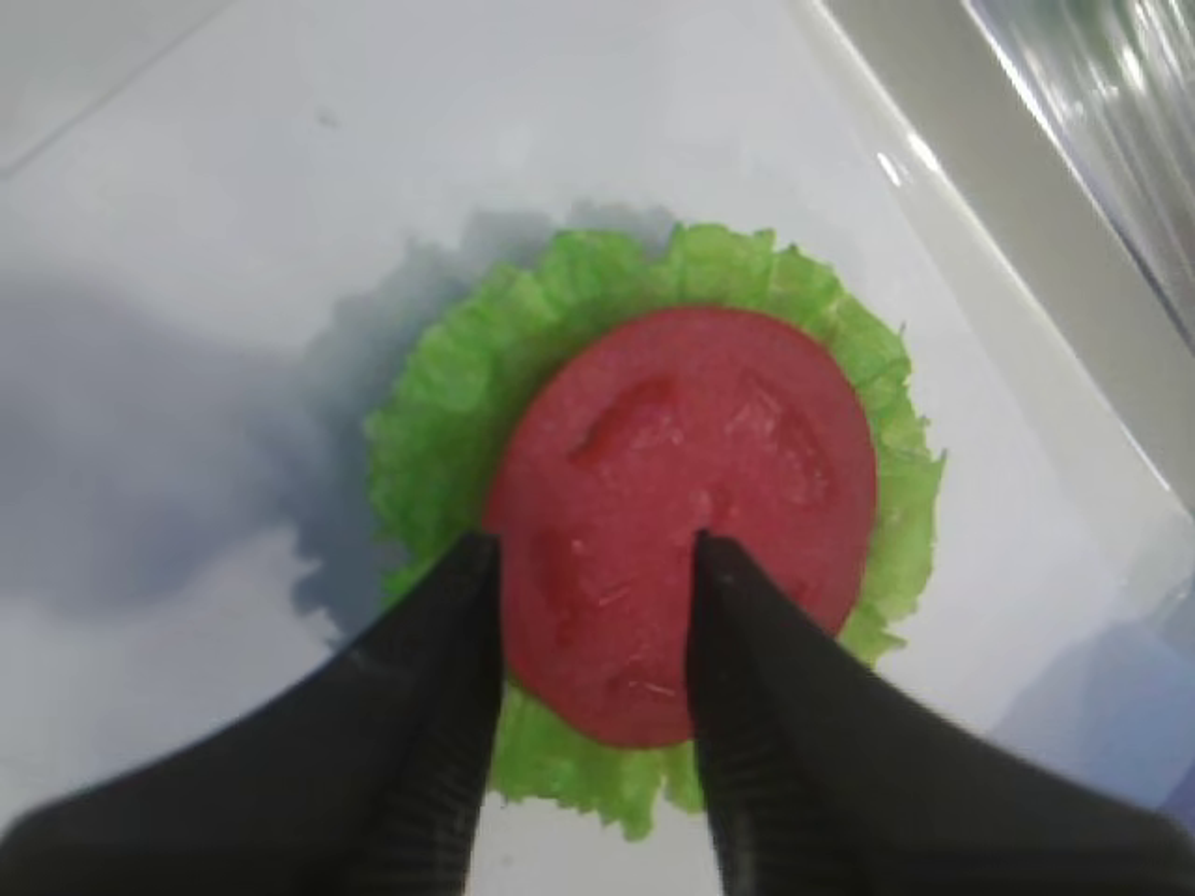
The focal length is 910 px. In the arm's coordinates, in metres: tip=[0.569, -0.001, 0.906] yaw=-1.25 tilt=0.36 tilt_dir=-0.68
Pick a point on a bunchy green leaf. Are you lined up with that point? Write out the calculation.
Bunchy green leaf: at (475, 372)
Spot straight below the gripper: (551, 601)
Gap right in the picture ≈ -0.008 m
Gap up in the picture ≈ 0.034 m
Picture right, in the arm's axes = (cos(yaw), sin(yaw)) = (cos(-1.25), sin(-1.25)) = (0.315, -0.949)
Picture up, in the arm's axes = (-sin(yaw), cos(yaw)) = (0.949, 0.315)
Move = gap right * picture right + gap up * picture up = -0.008 * (0.315, -0.949) + 0.034 * (0.949, 0.315) = (0.030, 0.018) m
Goal = tip + move = (0.569, -0.001) + (0.030, 0.018) = (0.599, 0.017) m
Length of the move = sqrt(0.030^2 + 0.018^2) = 0.035 m
Lined up (within 0.02 m)? 0.035 >= 0.02, so no
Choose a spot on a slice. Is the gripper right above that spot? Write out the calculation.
Slice: at (706, 419)
Spot straight below the gripper: (551, 601)
Gap right in the picture ≈ 0.026 m
Gap up in the picture ≈ 0.027 m
Picture right, in the arm's axes = (cos(yaw), sin(yaw)) = (cos(-1.25), sin(-1.25)) = (0.315, -0.949)
Picture up, in the arm's axes = (-sin(yaw), cos(yaw)) = (0.949, 0.315)
Move = gap right * picture right + gap up * picture up = 0.026 * (0.315, -0.949) + 0.027 * (0.949, 0.315) = (0.034, -0.016) m
Goal = tip + move = (0.569, -0.001) + (0.034, -0.016) = (0.603, -0.017) m
Length of the move = sqrt(0.034^2 + (-0.016)^2) = 0.038 m
Lined up (within 0.02 m)? 0.038 >= 0.02, so no
